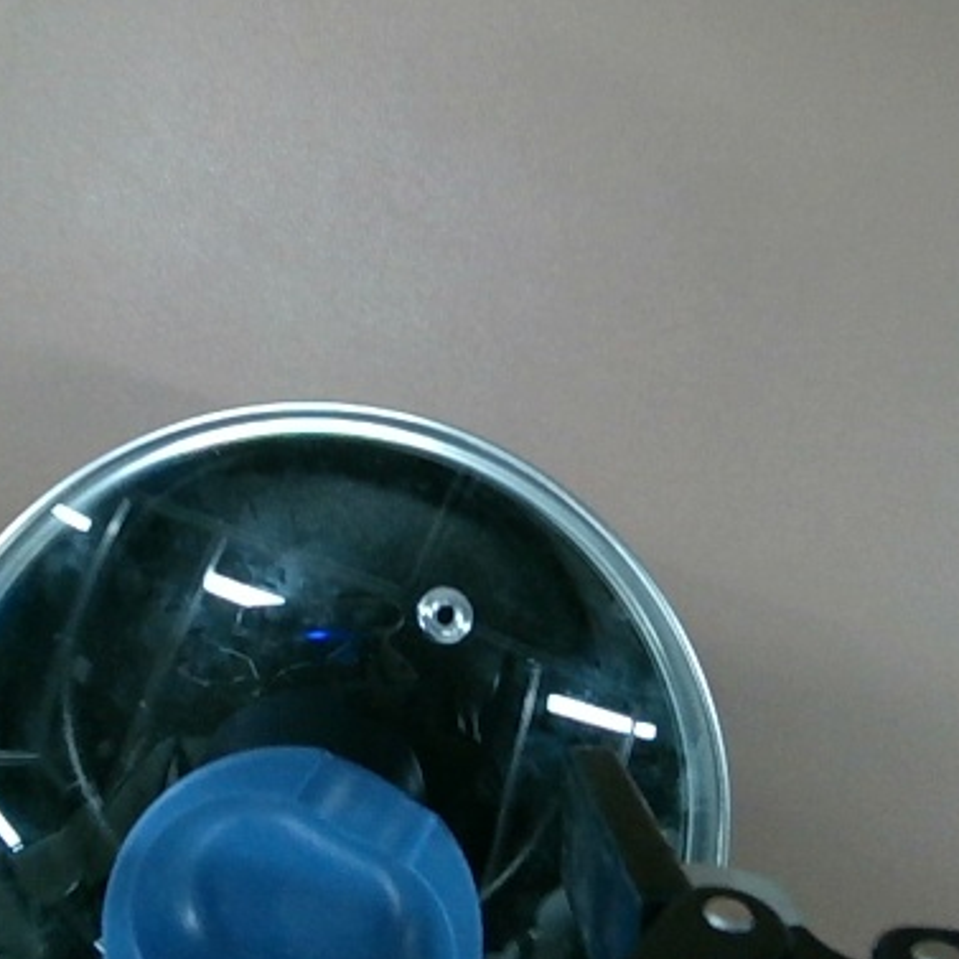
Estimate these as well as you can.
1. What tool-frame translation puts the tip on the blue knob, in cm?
right by 0.3; down by 1.8; back by 0.6
